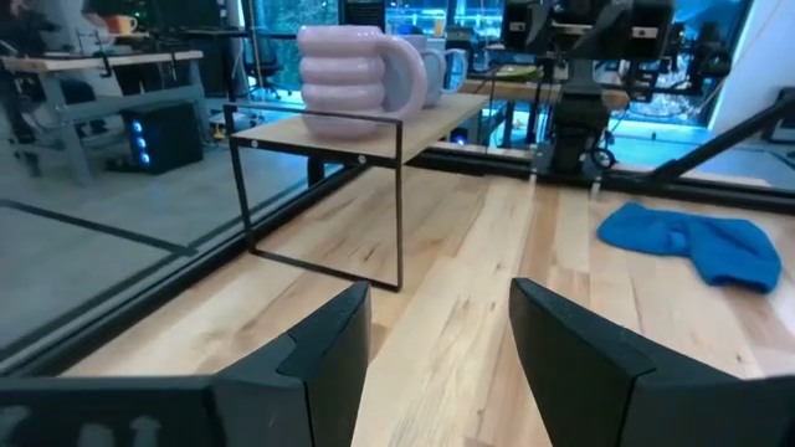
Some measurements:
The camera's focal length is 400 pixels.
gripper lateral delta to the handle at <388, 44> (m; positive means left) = 0.024
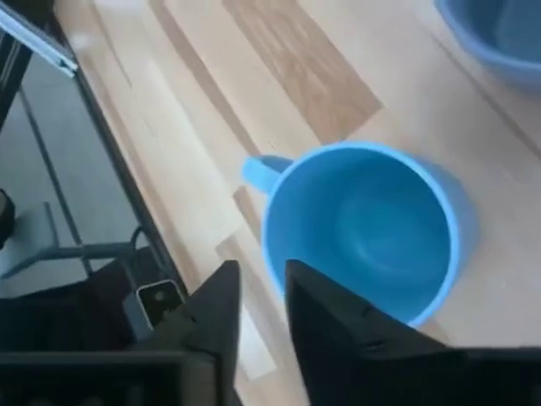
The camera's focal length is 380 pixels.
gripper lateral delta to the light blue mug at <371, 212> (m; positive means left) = -0.082
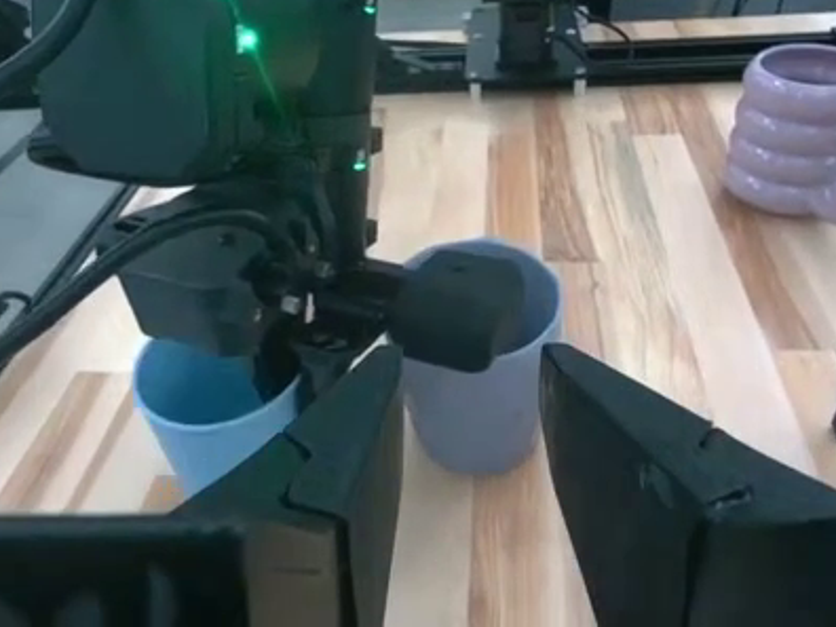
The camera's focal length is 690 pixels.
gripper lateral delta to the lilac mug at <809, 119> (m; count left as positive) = -0.260
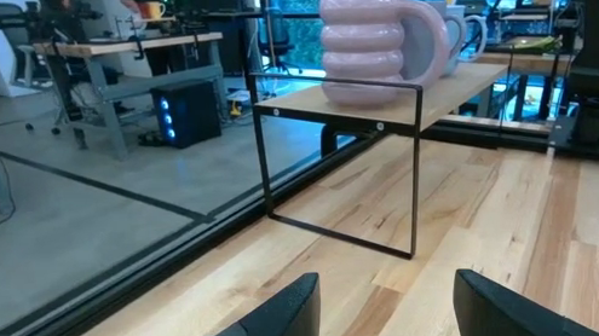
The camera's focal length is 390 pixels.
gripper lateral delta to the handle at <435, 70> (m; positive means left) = -0.073
